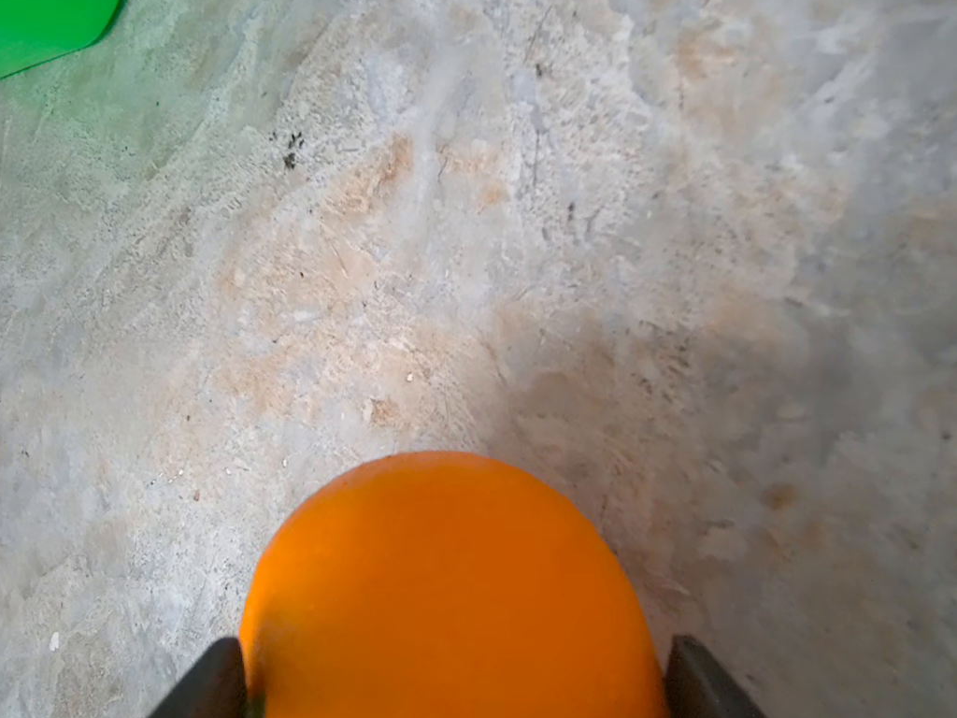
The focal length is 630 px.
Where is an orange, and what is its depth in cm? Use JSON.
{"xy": [452, 671], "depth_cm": 7.6}
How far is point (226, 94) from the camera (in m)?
0.230
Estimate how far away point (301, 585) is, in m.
0.087
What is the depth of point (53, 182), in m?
0.323
